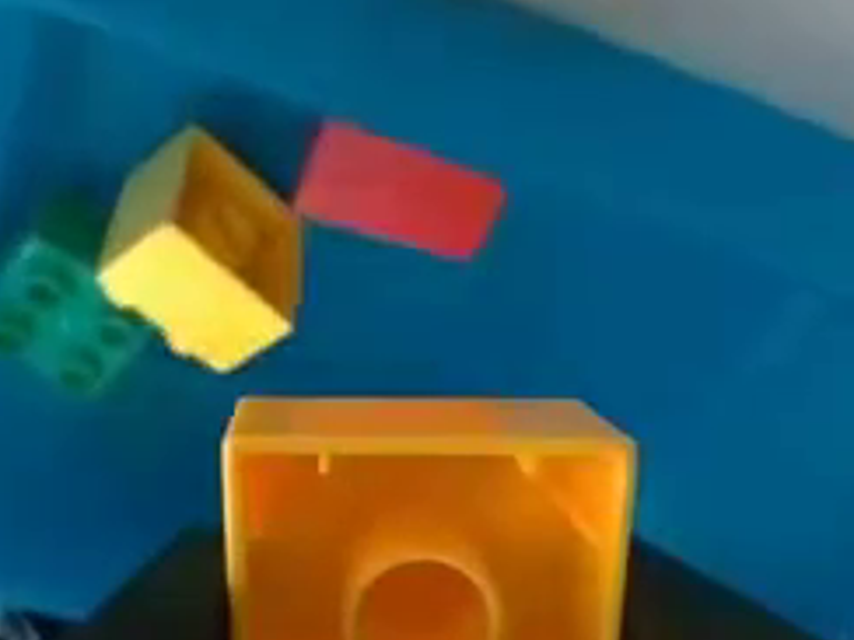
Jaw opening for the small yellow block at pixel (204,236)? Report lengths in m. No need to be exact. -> 0.04
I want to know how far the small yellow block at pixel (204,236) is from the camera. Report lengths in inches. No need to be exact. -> 8
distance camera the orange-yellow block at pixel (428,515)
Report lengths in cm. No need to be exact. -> 10
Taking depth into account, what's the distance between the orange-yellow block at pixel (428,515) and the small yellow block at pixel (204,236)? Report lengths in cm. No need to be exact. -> 10
